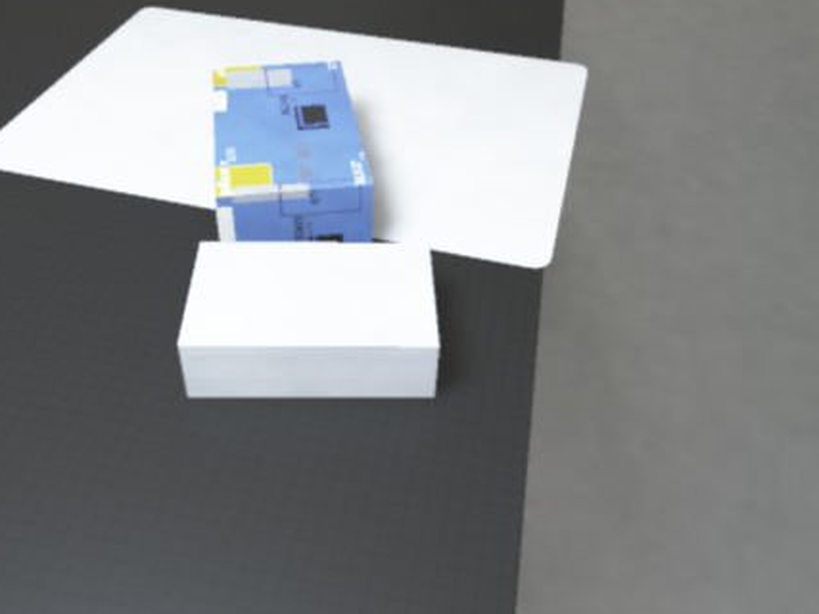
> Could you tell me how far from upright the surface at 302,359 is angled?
0 degrees
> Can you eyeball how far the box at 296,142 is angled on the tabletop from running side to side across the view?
80 degrees
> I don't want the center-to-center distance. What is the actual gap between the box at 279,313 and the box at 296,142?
30 millimetres
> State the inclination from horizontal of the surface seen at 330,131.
0 degrees
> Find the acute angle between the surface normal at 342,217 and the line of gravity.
90 degrees
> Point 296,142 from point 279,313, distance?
159 millimetres
